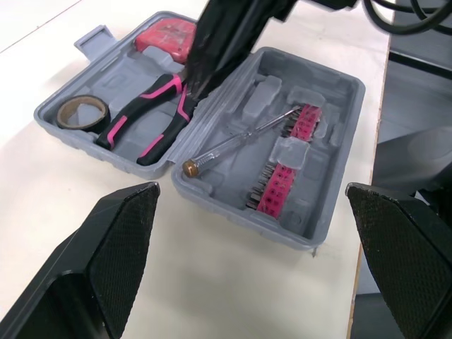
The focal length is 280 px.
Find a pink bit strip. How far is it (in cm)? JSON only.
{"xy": [176, 81], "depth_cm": 26.1}
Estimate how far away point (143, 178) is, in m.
0.217
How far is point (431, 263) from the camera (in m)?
0.062
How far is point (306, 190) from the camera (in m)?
0.225
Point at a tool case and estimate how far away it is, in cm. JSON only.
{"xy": [275, 80], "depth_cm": 28.2}
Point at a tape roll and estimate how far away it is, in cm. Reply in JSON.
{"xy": [68, 109], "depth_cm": 24.1}
